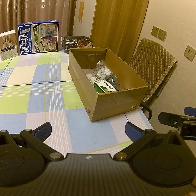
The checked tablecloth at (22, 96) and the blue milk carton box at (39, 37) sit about 44.2 centimetres from each other.
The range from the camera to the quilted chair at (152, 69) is 82.3 centimetres.
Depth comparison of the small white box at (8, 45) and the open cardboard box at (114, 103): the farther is the small white box.
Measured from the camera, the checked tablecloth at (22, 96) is 39.4 centimetres away.
